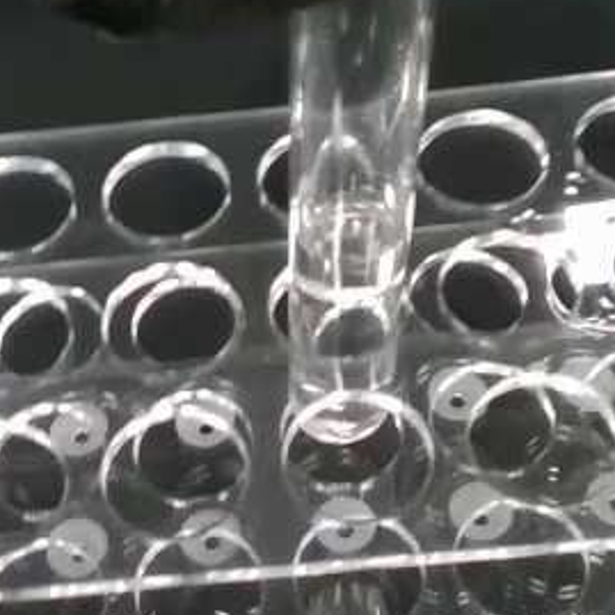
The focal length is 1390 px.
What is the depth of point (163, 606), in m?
0.226
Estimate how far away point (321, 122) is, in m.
0.162
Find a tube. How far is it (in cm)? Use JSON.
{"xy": [362, 46], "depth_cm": 15.1}
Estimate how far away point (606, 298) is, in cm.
21.9
